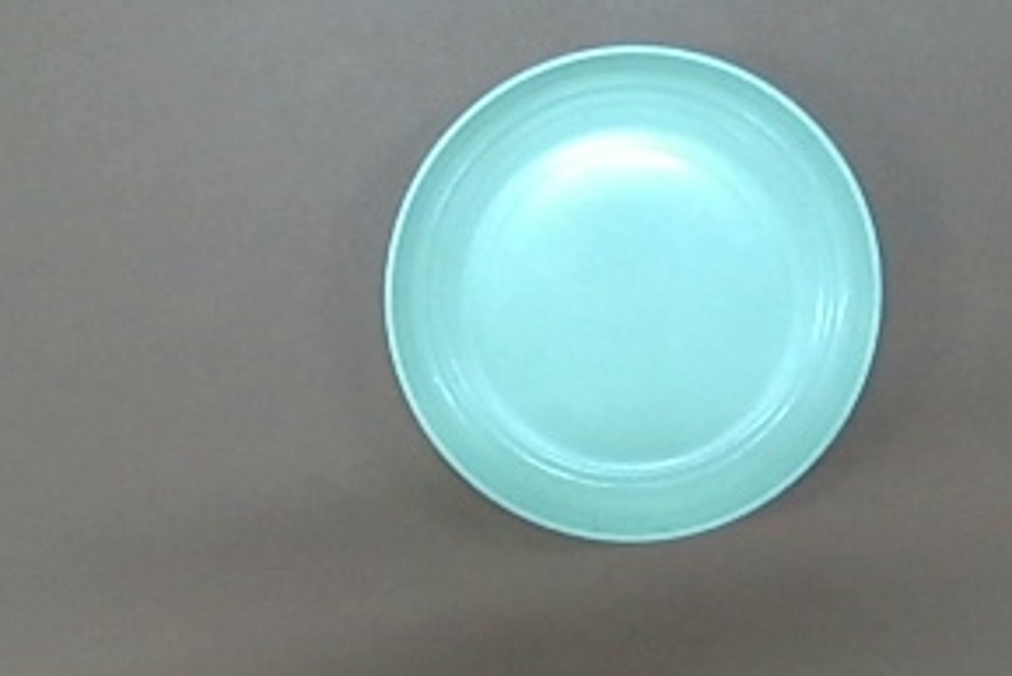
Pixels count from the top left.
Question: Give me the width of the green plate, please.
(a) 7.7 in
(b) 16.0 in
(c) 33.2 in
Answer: a

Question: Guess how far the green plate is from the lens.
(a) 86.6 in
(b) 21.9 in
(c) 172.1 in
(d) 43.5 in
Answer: b

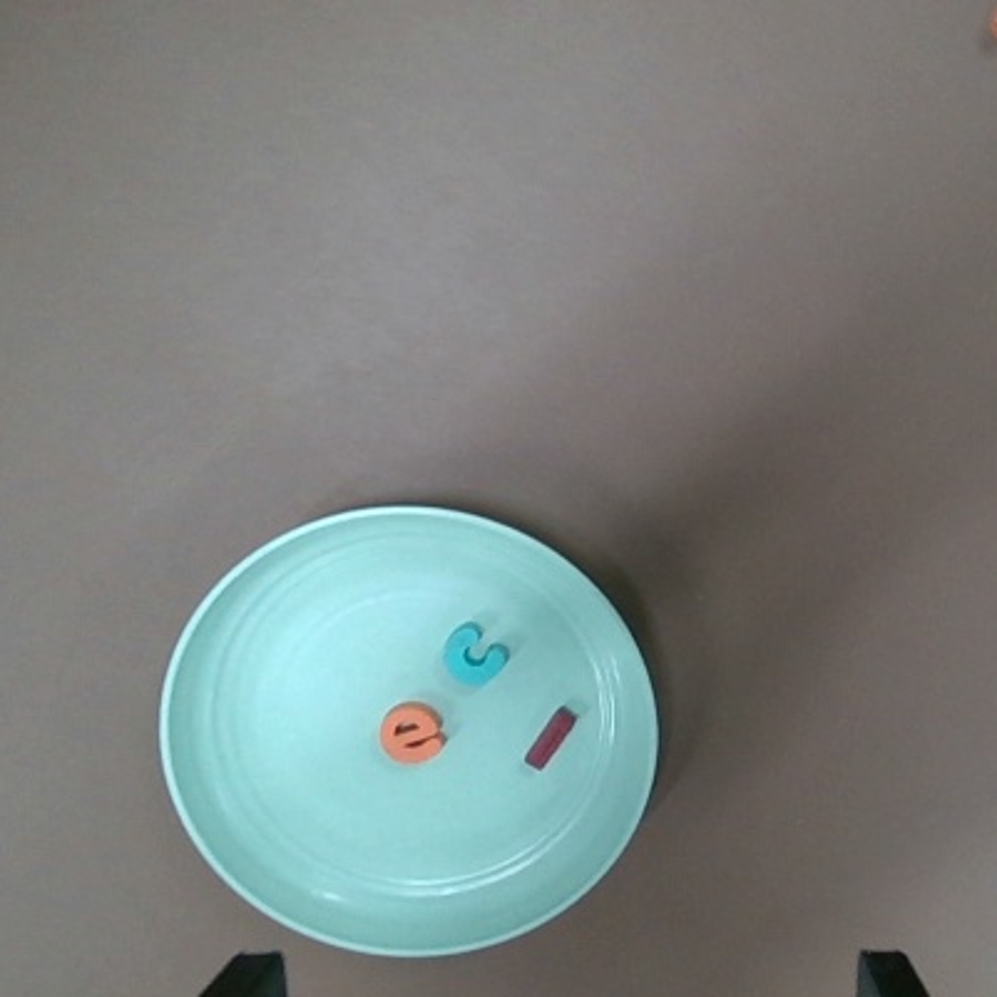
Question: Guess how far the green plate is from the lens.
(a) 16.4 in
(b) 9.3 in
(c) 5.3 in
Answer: a

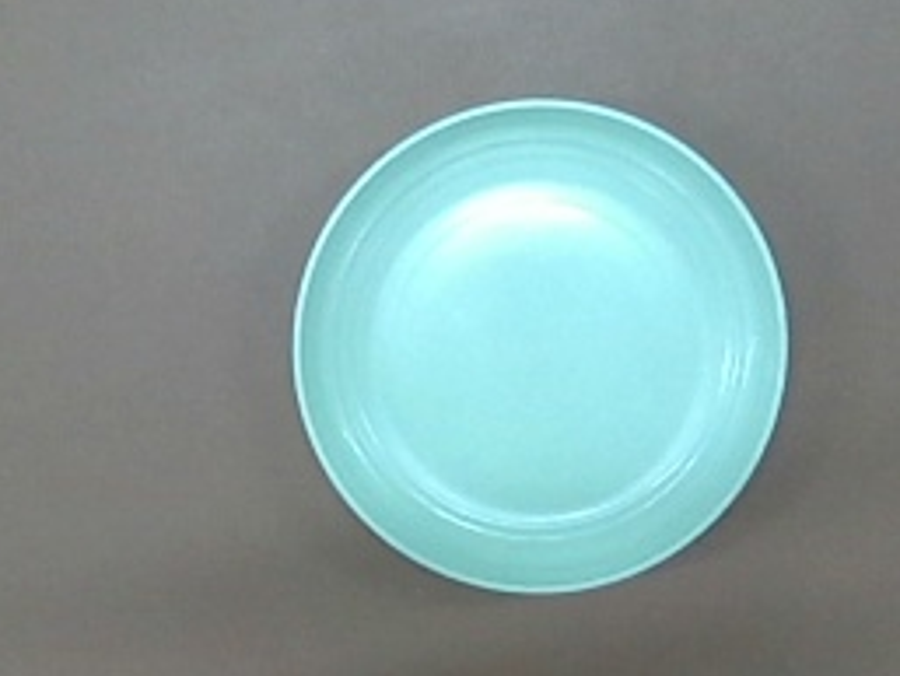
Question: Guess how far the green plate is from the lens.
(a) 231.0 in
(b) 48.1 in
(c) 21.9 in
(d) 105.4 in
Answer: c

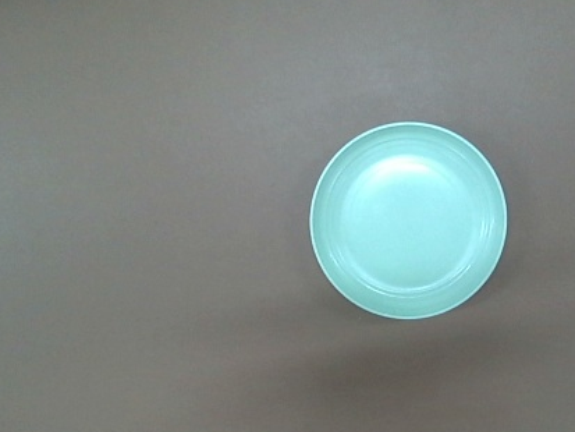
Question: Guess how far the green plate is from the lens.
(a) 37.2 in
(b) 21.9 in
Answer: b

